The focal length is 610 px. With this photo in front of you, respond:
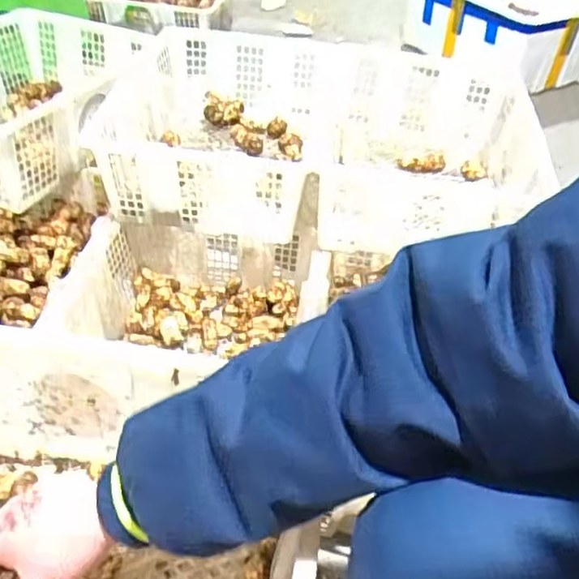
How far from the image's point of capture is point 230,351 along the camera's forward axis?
3.260ft

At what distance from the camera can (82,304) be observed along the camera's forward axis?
36.96 inches

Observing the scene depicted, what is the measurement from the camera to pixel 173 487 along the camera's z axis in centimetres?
36.8

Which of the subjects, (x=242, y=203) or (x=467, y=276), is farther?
(x=242, y=203)

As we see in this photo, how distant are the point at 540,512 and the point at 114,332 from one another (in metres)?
0.81

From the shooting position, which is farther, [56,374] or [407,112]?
[407,112]

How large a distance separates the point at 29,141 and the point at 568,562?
3.193ft

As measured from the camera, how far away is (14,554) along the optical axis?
439mm

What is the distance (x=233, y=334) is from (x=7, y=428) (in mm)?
455

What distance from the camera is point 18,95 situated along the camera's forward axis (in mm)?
1235

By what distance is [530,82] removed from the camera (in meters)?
1.68

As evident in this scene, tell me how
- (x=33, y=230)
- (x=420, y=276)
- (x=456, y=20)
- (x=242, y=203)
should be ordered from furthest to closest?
(x=456, y=20) > (x=33, y=230) > (x=242, y=203) > (x=420, y=276)

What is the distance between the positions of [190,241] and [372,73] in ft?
1.60

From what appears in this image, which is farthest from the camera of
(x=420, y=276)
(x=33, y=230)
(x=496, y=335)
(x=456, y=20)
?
(x=456, y=20)

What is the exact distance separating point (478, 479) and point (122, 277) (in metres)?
0.82

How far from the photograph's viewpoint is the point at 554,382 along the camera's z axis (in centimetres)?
27.9

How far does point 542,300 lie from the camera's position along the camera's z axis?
10.88 inches

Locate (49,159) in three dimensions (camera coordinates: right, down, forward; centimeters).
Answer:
(-40.4, -21.9, 103.3)

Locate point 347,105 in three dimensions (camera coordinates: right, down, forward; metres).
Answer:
(0.115, -0.366, 1.218)

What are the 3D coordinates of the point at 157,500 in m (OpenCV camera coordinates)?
(-0.079, 0.127, 0.371)

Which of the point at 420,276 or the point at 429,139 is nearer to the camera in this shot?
the point at 420,276

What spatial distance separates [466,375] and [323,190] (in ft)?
2.07

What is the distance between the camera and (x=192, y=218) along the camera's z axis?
0.98 m
